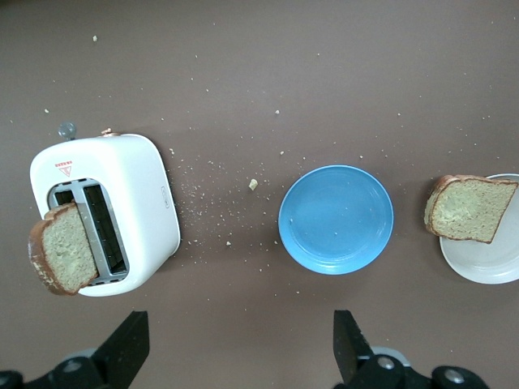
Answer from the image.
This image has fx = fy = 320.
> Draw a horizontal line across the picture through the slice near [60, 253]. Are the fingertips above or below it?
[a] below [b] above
[a]
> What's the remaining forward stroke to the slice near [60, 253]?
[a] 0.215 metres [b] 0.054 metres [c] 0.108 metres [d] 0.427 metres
[a]
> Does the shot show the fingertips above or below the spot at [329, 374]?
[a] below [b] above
[b]
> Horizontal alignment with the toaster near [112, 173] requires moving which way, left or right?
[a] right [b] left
[b]
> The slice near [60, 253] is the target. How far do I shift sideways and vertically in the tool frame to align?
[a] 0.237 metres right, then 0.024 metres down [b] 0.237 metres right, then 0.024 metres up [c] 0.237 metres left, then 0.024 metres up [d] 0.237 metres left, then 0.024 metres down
[d]
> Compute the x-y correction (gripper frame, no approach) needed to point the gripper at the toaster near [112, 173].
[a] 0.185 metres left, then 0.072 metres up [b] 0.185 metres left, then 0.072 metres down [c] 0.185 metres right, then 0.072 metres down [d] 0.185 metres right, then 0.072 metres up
[a]
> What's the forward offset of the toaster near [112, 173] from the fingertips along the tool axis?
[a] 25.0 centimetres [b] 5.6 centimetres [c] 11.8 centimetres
[a]
